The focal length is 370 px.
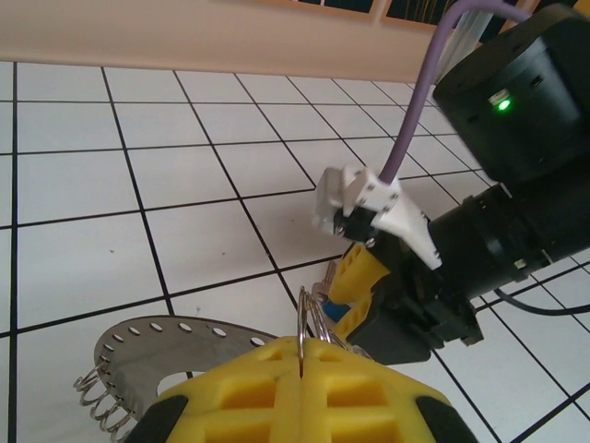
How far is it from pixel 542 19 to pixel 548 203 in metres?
0.09

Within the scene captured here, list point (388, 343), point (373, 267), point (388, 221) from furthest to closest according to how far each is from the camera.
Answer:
point (373, 267) > point (388, 343) > point (388, 221)

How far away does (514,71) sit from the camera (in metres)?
0.16

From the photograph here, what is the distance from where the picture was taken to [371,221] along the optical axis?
0.20m

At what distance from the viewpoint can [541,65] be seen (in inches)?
6.31

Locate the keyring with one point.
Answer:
(302,323)

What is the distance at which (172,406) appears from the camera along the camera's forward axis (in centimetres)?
6.1

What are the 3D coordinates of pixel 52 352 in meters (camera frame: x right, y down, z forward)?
(-0.160, 0.085, 0.239)

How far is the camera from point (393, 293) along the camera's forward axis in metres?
0.22

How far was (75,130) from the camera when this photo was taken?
15.87 inches

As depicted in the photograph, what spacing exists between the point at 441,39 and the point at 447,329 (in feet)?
0.51

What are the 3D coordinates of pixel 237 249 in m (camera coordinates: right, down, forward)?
(-0.052, 0.024, 0.342)

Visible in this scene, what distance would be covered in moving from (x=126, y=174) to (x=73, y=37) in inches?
11.44

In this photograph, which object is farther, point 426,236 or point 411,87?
point 411,87

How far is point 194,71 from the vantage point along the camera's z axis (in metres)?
0.58

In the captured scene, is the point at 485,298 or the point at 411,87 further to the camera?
the point at 411,87

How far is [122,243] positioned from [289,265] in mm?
150

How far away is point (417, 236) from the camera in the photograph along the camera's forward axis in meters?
0.21
